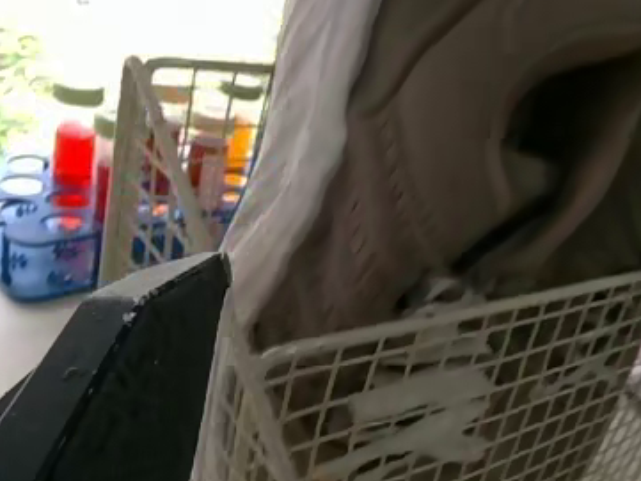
**Question:** Report the depth value at pixel (x=430, y=364). Give it in centimeters. Round it. Format: JSON
**Answer:** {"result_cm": 22}

**Question:** What is the distance between pixel (x=302, y=199) and pixel (x=478, y=417), measured point to point, in centimeters? Round it. Format: JSON
**Answer:** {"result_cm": 11}

**Question:** Need depth of pixel (x=453, y=235) from the camera. Give it in centimeters. Round it. Format: JSON
**Answer:** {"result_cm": 18}

**Question:** Tell me the distance from the camera to pixel (x=302, y=199). Give it in centimeters. Round it. Format: JSON
**Answer:** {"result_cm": 19}

